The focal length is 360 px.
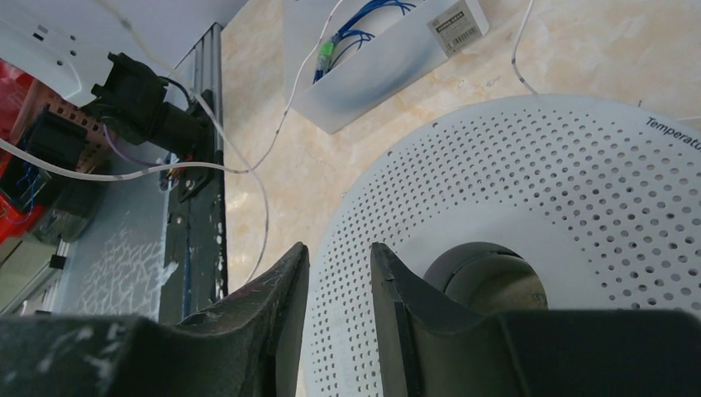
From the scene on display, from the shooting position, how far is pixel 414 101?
0.984 feet

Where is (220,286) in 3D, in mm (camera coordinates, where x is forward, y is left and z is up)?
(378, 138, -91)

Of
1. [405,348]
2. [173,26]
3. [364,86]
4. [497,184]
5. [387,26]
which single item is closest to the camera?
[405,348]

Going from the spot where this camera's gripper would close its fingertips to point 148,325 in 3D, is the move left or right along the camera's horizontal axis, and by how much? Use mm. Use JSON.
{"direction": "left", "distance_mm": 16}

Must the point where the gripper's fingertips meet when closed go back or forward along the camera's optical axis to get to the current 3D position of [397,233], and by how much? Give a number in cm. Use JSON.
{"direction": "forward", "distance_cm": 3.4}

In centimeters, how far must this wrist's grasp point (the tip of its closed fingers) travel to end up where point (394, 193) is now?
5.7

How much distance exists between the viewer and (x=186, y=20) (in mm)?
692

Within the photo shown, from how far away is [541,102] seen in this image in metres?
0.16

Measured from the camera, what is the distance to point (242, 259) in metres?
0.37

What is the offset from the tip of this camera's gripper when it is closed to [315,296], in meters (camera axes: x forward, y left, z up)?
(0.053, 0.016, -0.033)

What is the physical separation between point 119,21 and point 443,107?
26.51 inches

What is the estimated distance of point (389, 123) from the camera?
1.014 feet

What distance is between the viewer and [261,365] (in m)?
0.07

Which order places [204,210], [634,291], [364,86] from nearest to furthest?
1. [634,291]
2. [364,86]
3. [204,210]

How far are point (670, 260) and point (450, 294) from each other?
0.318 feet

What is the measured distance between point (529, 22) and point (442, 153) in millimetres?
153

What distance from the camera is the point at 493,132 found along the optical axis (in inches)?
6.68

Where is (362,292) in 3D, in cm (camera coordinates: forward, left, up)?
(18.4, -0.6, -4.7)

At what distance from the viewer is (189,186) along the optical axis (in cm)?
48.0

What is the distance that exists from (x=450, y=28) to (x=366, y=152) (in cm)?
11.7

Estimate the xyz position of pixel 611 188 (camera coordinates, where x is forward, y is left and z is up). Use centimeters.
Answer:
(13.1, -9.7, 0.4)

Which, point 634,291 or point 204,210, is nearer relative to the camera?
point 634,291

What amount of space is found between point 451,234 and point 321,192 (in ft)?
0.61

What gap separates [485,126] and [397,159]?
0.05 metres

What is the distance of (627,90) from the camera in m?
0.20

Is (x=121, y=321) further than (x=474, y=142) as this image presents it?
No
